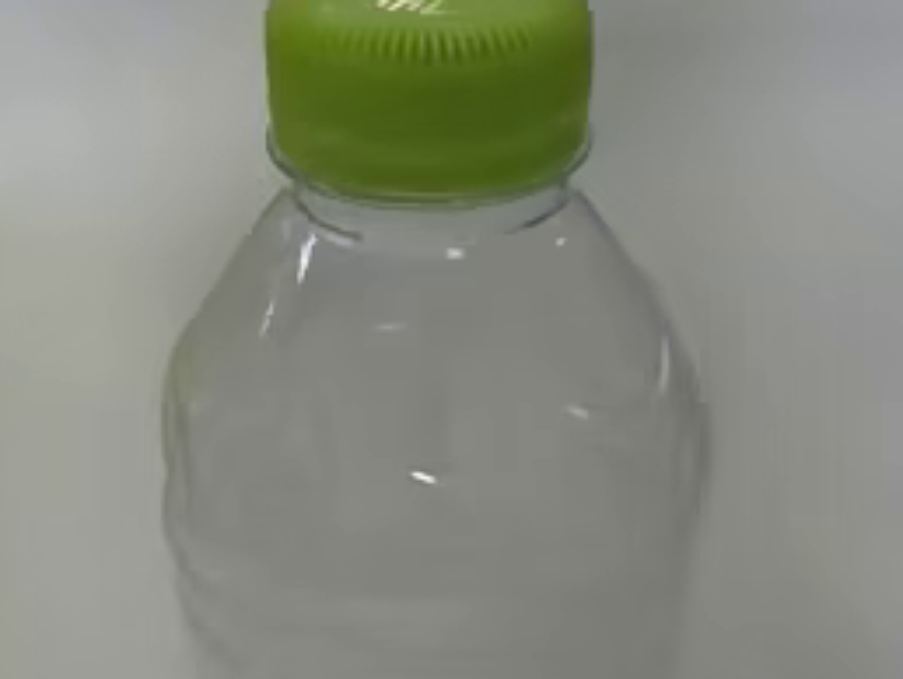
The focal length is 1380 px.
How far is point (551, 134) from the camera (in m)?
0.127
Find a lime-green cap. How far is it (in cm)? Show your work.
Pixel: (418, 68)
Endpoints: (267, 71), (589, 71)
Size in pixels = 589 - 267 = 322 px
Physical size ≈ 3.0 cm
Depth = focal length * physical size / size in pixels = 1380 * 3.0 / 322 = 12.9 cm
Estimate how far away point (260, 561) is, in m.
0.151
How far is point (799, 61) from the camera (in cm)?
62.4
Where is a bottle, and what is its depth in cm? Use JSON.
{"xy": [428, 502], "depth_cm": 14.1}
